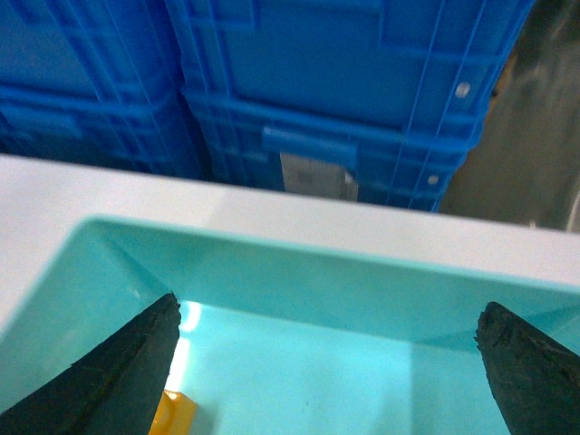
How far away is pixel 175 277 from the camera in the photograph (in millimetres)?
270

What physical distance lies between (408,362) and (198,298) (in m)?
0.17

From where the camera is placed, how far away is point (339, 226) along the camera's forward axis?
0.34 metres

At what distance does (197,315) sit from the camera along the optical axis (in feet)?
0.96

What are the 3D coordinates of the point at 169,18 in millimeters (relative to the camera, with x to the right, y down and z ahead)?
(-124, -207, 359)

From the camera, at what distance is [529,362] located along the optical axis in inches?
3.18

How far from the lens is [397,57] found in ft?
0.95

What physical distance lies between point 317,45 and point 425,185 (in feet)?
0.60

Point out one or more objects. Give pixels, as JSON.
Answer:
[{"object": "blue box", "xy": [299, 282]}]

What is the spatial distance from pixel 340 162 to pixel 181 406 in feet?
0.86

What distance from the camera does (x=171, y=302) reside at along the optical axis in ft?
0.31

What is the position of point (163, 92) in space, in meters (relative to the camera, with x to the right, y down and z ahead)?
(-0.139, -0.142, 0.384)

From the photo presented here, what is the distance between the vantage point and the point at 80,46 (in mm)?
338

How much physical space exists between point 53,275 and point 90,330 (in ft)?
0.18

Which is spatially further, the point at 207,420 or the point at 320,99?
the point at 320,99

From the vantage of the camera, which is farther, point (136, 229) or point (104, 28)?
point (104, 28)

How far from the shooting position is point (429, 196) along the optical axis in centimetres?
39.8
